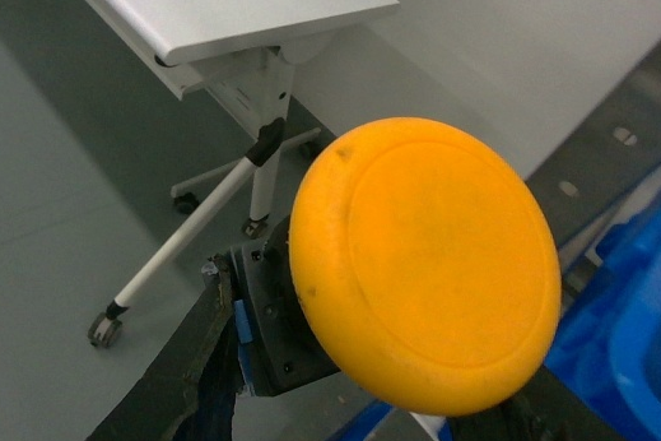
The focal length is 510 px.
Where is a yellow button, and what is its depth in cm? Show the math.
Location: (424, 264)
Endpoints: (355, 129), (492, 404)
Span in pixels = sqrt((492 - 355)**2 + (404 - 129)**2) = 307 px
Real span ~ 3.8 cm
Depth = focal length * real span / span in pixels = 510 * 3.8 / 307 = 6.3 cm
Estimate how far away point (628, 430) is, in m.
0.211
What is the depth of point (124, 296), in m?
1.004
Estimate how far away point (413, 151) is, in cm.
6.6
